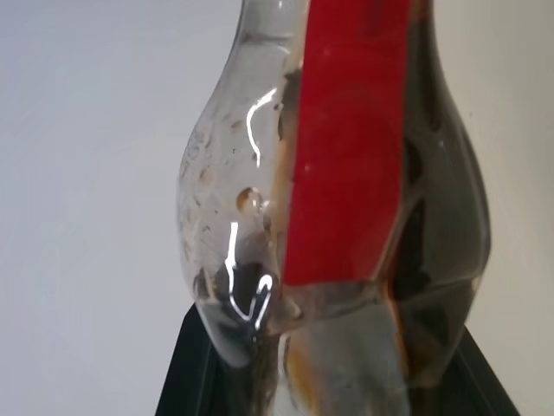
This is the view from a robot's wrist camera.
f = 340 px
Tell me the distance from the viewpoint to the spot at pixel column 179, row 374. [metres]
0.064 metres
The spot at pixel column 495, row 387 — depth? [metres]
0.065 metres
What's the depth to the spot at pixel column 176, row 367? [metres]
0.064 metres
